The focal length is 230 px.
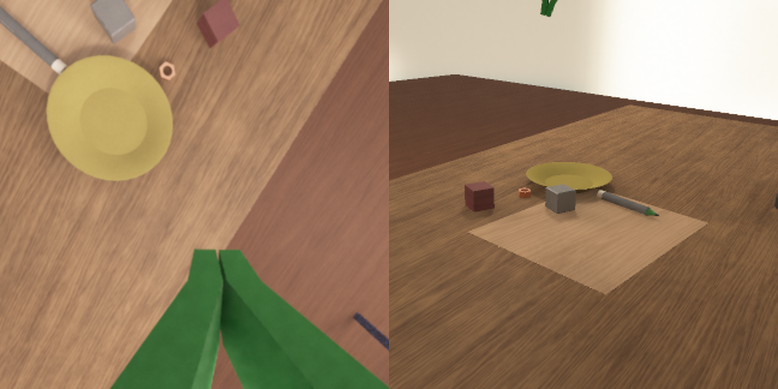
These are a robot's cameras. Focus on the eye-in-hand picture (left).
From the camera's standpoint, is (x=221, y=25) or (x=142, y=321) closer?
(x=221, y=25)

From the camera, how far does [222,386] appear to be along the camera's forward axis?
1.500m

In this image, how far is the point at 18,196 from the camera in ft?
1.065

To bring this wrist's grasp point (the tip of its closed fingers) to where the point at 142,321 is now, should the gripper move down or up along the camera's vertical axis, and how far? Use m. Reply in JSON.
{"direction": "down", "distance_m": 0.208}

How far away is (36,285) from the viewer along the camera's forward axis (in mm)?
370

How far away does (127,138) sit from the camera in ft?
1.086

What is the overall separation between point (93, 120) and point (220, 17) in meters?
0.206

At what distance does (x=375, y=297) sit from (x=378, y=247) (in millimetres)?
406

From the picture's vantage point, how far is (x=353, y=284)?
149.8cm

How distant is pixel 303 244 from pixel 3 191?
1.330 metres

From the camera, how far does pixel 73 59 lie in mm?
292

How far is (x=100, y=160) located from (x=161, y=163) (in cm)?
8.7

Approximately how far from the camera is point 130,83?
305mm

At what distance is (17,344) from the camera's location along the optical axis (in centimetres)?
39.3

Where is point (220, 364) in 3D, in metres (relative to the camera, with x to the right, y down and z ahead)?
(0.153, 1.034, 1.429)

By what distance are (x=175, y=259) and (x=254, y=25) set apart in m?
0.382

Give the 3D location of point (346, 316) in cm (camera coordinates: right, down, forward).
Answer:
(102.2, 82.1, 158.1)

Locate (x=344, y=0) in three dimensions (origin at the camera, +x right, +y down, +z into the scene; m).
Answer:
(0.223, -0.288, 0.349)

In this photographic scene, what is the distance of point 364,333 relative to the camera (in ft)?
5.550

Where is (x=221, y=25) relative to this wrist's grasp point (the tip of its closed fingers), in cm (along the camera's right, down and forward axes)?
(2.5, -23.9, 20.2)

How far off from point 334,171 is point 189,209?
3.553ft
